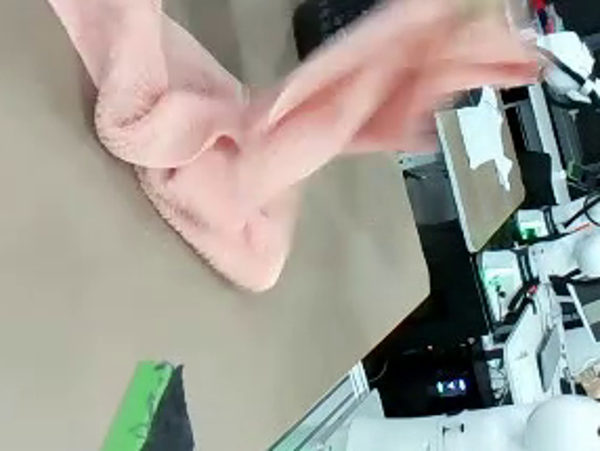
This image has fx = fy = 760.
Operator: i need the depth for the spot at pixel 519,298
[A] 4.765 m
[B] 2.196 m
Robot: [B] 2.196 m
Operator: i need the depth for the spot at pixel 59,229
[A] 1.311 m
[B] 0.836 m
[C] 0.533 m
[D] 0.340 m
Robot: [C] 0.533 m
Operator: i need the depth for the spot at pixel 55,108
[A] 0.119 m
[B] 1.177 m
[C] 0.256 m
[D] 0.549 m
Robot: [D] 0.549 m
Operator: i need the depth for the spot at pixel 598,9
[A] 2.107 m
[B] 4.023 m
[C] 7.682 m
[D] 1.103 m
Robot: [B] 4.023 m
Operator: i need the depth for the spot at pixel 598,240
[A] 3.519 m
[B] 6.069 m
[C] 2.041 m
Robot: [C] 2.041 m
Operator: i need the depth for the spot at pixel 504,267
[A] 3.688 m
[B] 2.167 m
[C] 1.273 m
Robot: [B] 2.167 m
